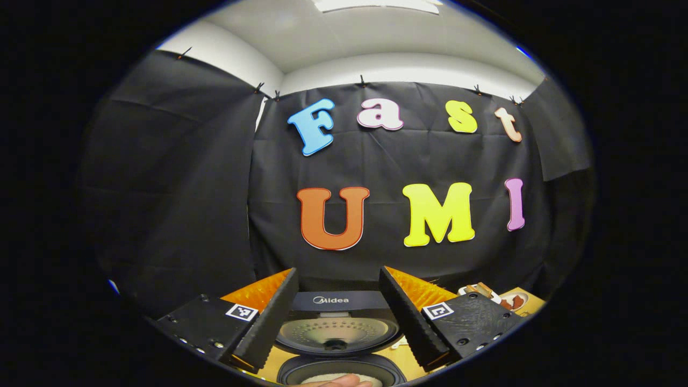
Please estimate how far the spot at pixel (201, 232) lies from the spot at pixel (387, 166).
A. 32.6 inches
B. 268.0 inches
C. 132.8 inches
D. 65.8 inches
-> A
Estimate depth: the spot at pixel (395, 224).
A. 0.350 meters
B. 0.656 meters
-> B
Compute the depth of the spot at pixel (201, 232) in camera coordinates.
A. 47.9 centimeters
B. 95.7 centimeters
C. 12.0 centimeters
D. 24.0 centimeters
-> A
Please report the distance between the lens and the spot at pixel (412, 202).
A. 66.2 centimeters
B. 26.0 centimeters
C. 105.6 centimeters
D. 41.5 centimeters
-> A
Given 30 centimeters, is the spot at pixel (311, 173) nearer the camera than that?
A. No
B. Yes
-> A
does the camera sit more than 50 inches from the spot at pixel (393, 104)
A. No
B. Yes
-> A
